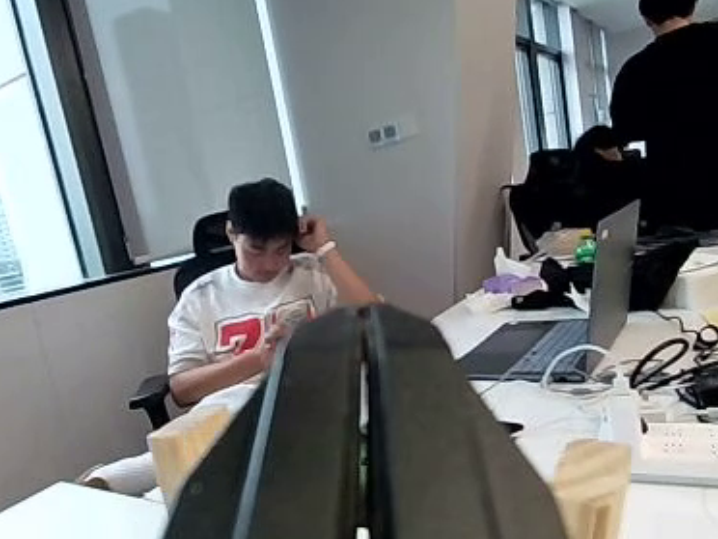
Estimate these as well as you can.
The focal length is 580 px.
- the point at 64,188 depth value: 2.08 m
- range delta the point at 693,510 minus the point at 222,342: -1.08 m
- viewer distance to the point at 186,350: 1.61 m
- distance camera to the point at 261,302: 1.64 m
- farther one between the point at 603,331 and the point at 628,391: the point at 603,331
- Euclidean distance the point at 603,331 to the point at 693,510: 0.43 m
